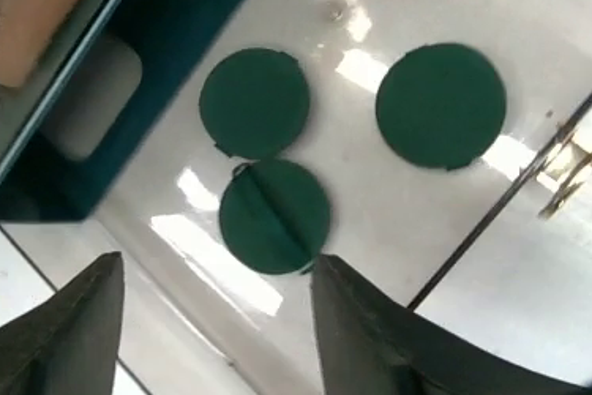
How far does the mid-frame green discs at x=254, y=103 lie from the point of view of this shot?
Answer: 0.291 metres
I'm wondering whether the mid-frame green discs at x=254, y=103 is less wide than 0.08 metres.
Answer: yes
